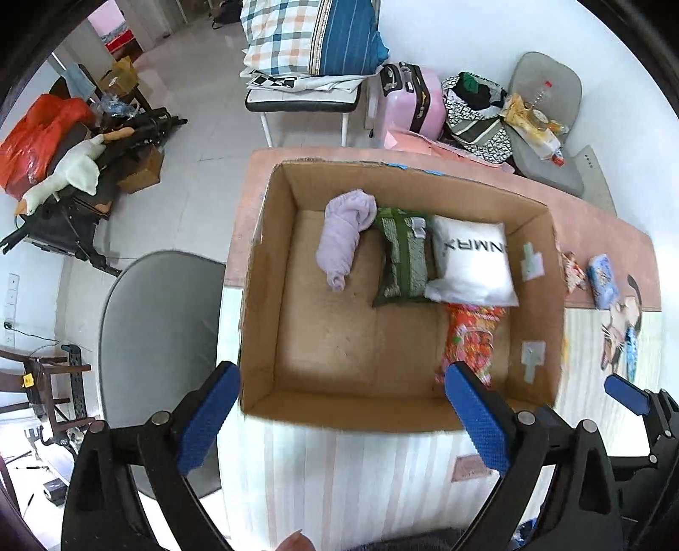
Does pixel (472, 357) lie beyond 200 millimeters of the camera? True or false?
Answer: True
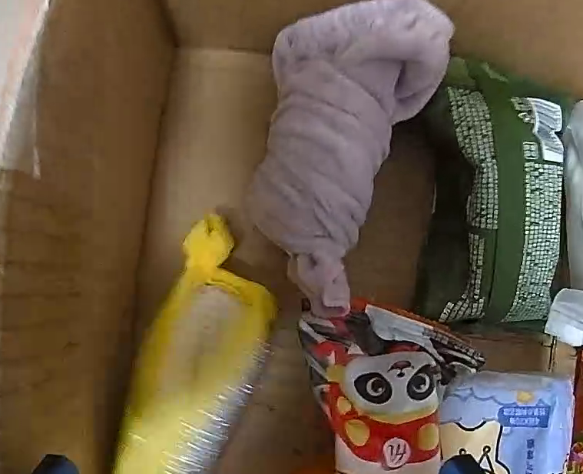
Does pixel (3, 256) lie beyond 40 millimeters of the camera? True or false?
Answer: True
